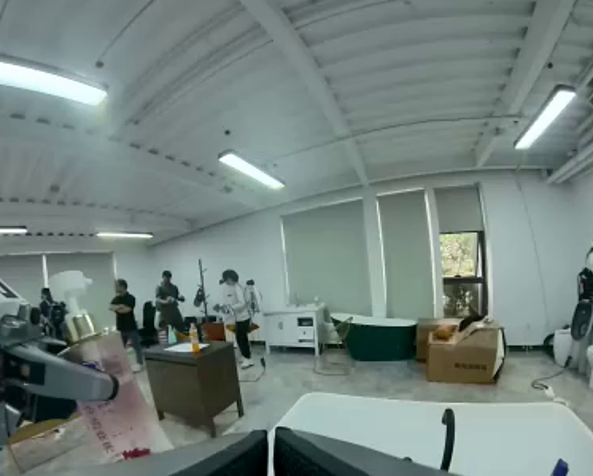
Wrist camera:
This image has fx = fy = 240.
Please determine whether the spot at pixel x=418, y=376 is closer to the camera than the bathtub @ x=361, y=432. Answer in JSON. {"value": false}
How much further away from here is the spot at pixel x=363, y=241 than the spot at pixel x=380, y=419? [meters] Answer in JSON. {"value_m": 3.22}
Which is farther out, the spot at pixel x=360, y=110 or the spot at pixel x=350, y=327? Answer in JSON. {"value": "spot at pixel x=350, y=327"}
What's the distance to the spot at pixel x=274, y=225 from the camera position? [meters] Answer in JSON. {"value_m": 4.80}
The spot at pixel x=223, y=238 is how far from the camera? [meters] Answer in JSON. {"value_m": 5.11}
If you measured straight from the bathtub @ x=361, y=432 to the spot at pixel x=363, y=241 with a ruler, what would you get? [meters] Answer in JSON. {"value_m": 3.47}
